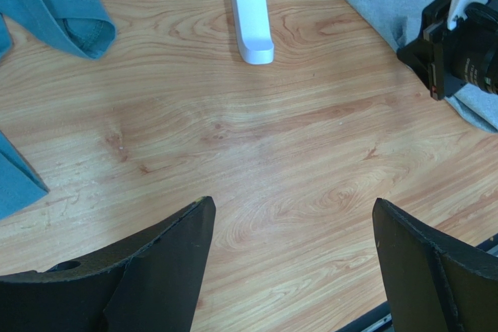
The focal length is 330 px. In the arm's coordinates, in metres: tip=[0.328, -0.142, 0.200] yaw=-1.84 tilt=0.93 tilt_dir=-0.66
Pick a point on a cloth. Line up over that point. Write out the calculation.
Cloth: pixel (53, 6)
Going straight down, the gripper lands at: (205, 177)
Gap right in the image ~ -0.117 m
Gap up in the image ~ 0.131 m
Image right, in the arm's axes = (cos(yaw), sin(yaw)) = (cos(-1.84), sin(-1.84)) = (-0.266, -0.964)
Image up, in the arm's axes = (-sin(yaw), cos(yaw)) = (0.964, -0.266)
Move = gap right * image right + gap up * image up = -0.117 * (-0.266, -0.964) + 0.131 * (0.964, -0.266) = (0.157, 0.078) m
Goal = tip + move = (0.328, -0.142) + (0.157, 0.078) = (0.485, -0.064) m
Distance to move = sqrt(0.157**2 + 0.078**2) = 0.175 m
Lined up before the move (within 0.02 m)? 0.175 >= 0.02, so no
